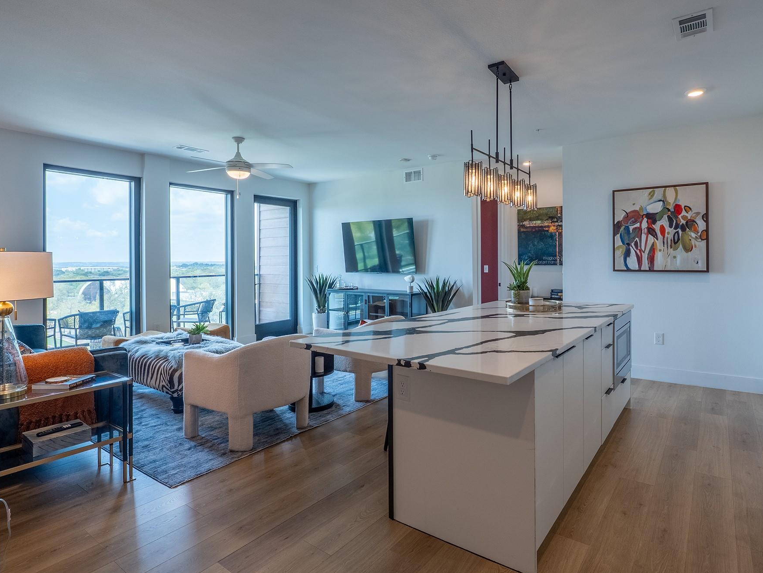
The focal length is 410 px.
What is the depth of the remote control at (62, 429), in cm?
238.1
